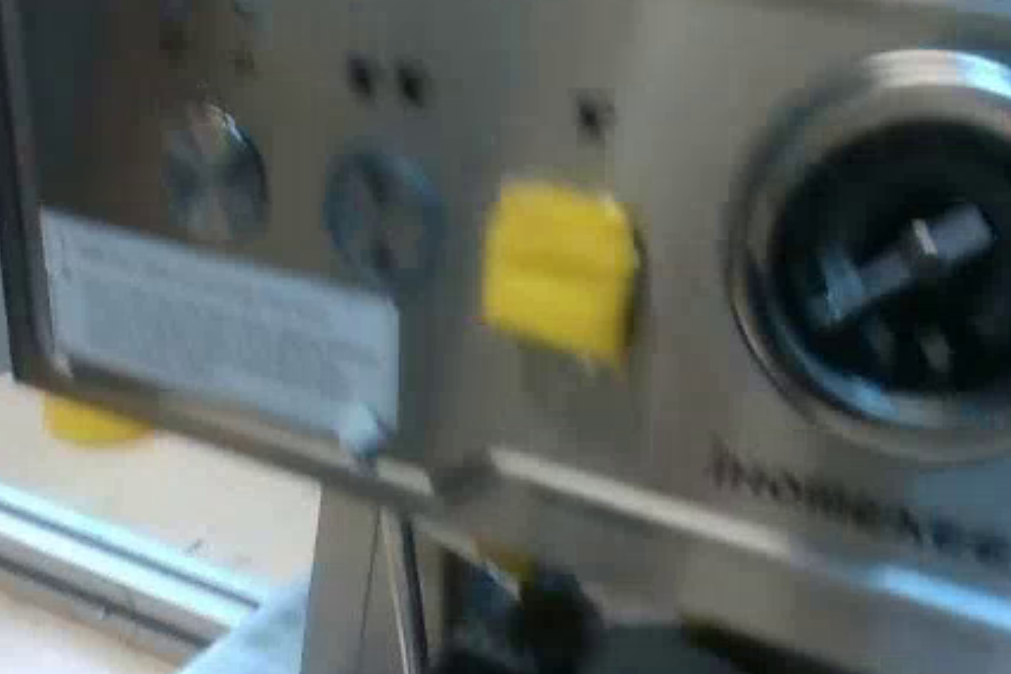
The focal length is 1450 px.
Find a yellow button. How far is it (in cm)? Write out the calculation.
Pixel: (563, 252)
Opposite edges: (547, 346), (573, 189)
Apparent size = √((573 − 547)² + (346 − 189)²) = 159 px
Real size ≈ 2.1 cm
Distance from the camera = focal length × real size ÷ apparent size = 1450 × 2.1 ÷ 159 = 19.2 cm
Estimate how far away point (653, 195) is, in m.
0.188
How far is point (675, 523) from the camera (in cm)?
20.7
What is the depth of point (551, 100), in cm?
19.0
